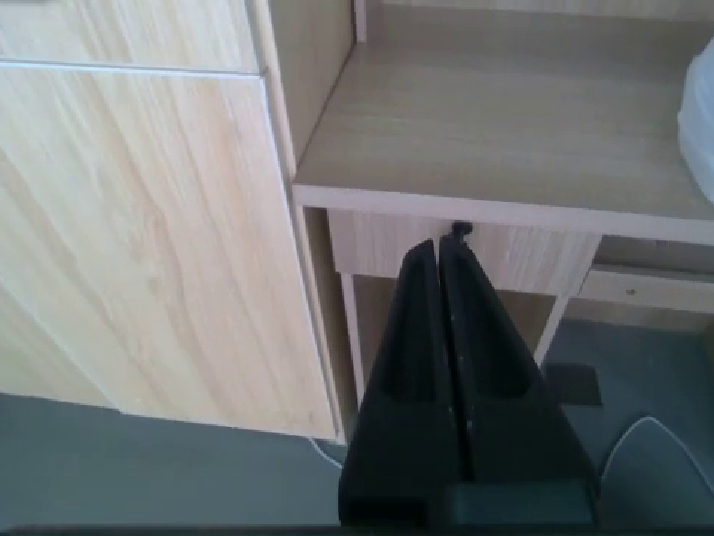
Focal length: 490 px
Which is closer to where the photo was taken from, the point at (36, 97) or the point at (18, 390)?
the point at (36, 97)

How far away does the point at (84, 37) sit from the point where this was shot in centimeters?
39.3 centimetres

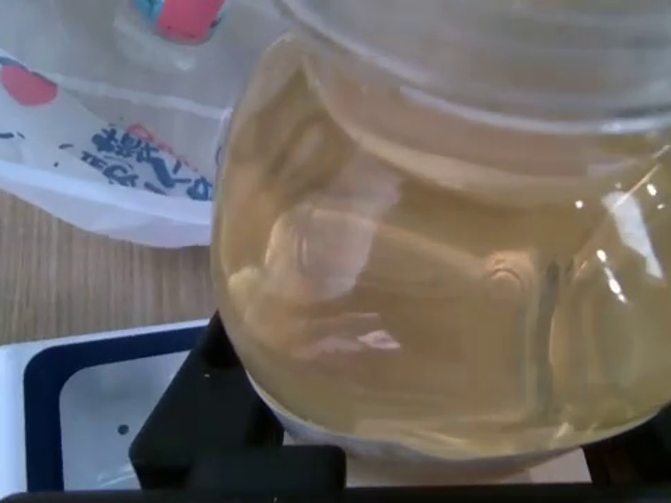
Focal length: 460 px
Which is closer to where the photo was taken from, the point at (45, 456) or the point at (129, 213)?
the point at (45, 456)

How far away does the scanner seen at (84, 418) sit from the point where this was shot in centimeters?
18.9 centimetres

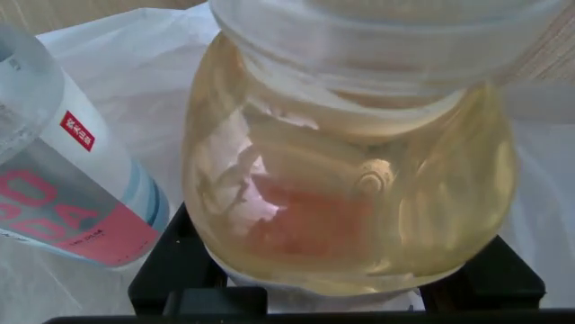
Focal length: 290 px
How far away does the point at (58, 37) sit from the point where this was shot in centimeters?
29.9 centimetres

